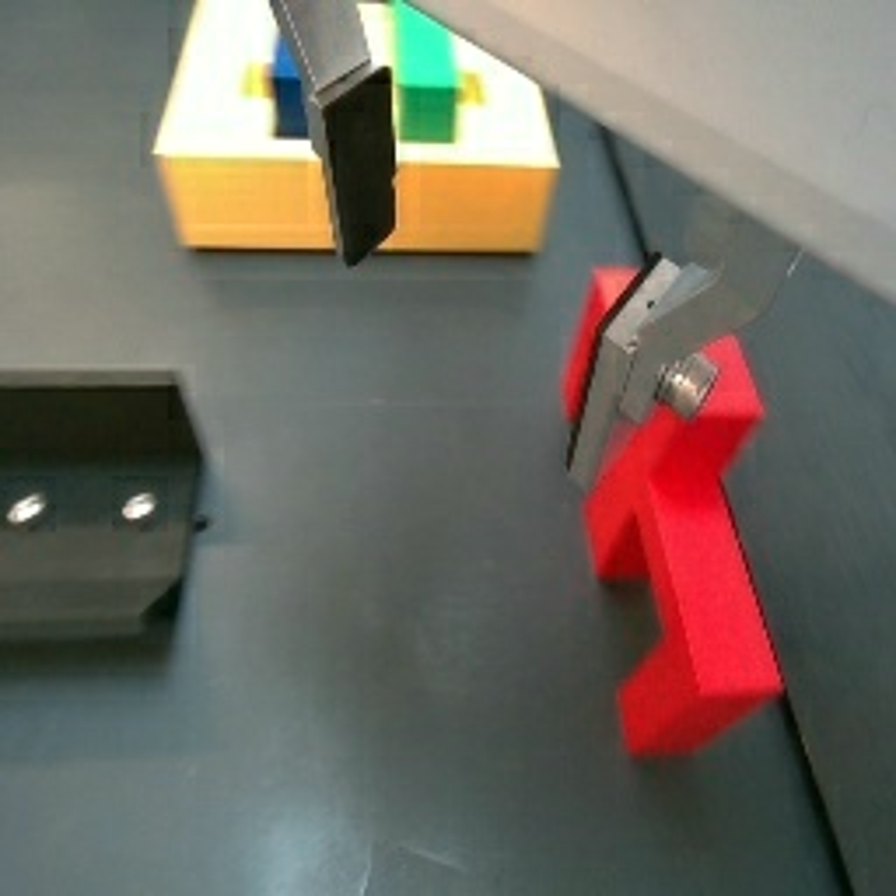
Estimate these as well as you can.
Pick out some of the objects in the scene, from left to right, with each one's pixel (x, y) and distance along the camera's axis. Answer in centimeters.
- yellow box: [225, 176], 31.7 cm
- blue block: [288, 92], 30.5 cm
- green block: [425, 50], 32.2 cm
- red plastic block: [607, 285], 26.6 cm
- red plastic block: [659, 512], 21.1 cm

